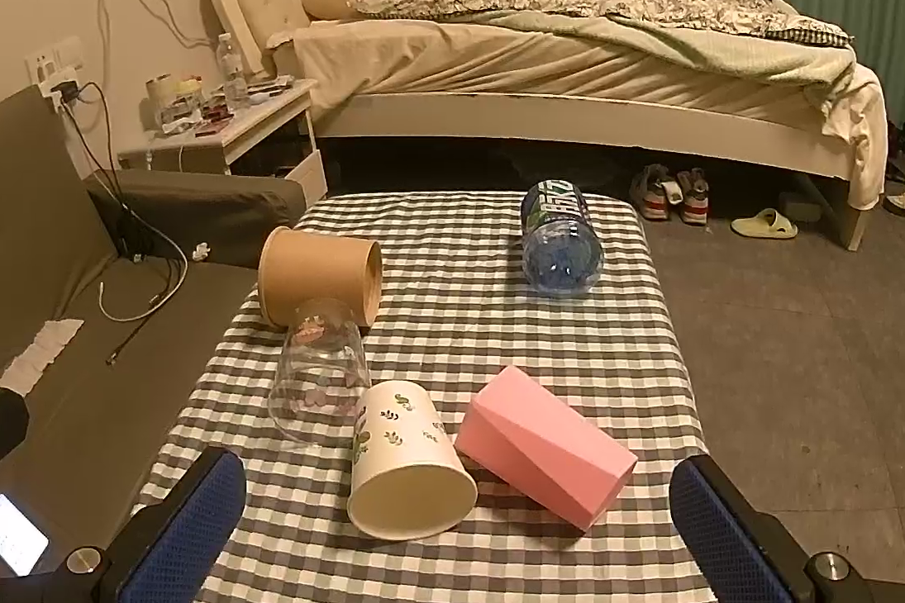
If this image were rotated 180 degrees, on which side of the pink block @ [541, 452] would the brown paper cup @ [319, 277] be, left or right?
right
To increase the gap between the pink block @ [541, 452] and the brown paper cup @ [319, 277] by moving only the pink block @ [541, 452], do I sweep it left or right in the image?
right
